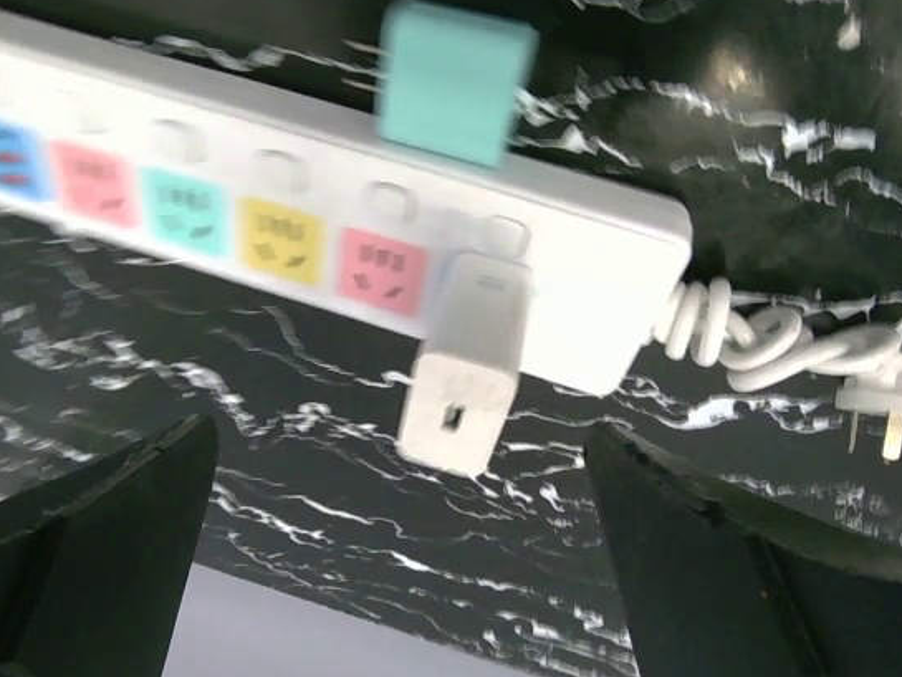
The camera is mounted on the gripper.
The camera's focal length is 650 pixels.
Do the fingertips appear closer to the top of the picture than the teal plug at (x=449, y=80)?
No.
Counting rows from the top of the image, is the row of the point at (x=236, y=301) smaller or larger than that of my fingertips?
The row number is smaller for the point at (x=236, y=301).
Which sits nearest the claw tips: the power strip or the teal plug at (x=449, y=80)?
It would be the teal plug.
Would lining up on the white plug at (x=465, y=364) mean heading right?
Yes
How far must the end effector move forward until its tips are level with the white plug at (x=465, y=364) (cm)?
Around 4.1 centimetres forward.
